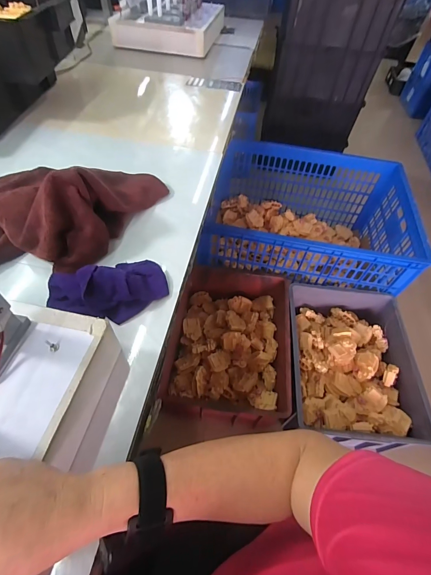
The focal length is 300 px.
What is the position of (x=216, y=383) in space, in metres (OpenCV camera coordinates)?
(0.004, 0.316, 0.979)

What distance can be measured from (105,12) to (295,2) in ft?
2.709

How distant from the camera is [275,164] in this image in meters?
1.428

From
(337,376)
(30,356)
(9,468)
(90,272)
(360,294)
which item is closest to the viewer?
(9,468)

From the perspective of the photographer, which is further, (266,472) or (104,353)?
(104,353)

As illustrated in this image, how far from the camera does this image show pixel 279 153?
139.2cm

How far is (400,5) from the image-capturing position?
4.263 feet

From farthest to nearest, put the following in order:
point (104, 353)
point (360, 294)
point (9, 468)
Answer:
point (360, 294) → point (104, 353) → point (9, 468)

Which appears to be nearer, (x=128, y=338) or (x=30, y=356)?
(x=30, y=356)

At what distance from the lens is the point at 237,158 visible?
4.662 feet

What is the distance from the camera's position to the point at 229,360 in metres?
1.046

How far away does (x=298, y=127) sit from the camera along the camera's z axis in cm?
170.9

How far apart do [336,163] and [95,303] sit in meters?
1.359

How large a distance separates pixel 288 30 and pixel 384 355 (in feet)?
4.994

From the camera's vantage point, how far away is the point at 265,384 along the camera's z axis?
1.044 metres

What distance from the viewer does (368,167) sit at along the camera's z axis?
54.19 inches

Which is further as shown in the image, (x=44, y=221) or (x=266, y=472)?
(x=44, y=221)

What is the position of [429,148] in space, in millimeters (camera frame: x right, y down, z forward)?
(1575, -1019, 2203)

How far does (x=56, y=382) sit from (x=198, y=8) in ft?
4.485

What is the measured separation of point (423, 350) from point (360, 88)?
4.416 ft

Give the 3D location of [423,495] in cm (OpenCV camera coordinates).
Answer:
(13.0, 13.1, 18.6)

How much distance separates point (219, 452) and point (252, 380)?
29.07 inches

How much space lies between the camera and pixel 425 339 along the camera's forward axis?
137.7cm
